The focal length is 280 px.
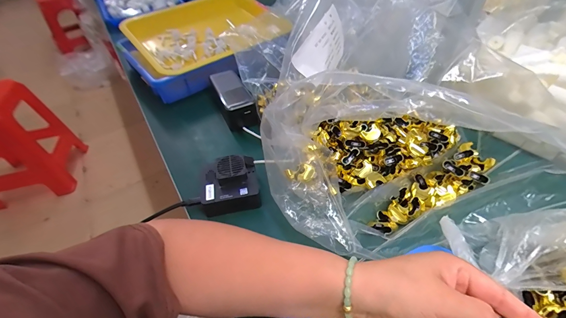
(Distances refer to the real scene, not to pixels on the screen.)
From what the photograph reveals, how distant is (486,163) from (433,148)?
0.269 feet

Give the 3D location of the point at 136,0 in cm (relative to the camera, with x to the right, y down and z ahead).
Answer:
(-50.7, -54.7, 96.2)

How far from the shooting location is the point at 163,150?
1.704ft

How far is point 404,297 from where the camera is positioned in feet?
0.697

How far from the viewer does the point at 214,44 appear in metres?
0.608

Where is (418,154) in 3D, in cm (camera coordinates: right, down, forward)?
(19.0, -0.6, 39.0)

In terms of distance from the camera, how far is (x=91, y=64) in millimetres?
2022

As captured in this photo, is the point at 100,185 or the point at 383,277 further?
the point at 100,185

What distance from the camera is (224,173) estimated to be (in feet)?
1.243

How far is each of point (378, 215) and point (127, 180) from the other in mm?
1293

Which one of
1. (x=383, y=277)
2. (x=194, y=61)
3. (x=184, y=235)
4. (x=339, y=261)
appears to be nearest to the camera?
(x=383, y=277)

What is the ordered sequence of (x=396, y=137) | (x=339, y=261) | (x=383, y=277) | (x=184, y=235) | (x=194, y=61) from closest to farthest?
(x=383, y=277) → (x=339, y=261) → (x=184, y=235) → (x=396, y=137) → (x=194, y=61)

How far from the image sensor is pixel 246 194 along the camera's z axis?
36.7 centimetres

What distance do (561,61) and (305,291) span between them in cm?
43.8

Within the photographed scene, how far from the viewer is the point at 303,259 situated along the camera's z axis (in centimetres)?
25.6

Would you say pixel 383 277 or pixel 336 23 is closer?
pixel 383 277

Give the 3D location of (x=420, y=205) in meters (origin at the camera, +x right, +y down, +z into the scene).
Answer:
(0.181, 0.061, 0.365)

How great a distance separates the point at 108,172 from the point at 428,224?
4.737ft

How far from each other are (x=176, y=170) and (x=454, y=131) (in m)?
0.452

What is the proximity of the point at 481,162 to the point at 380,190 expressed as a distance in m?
0.167

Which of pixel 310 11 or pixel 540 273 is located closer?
pixel 540 273

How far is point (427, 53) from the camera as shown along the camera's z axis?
289 millimetres

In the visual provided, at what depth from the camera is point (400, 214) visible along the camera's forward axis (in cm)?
35.8
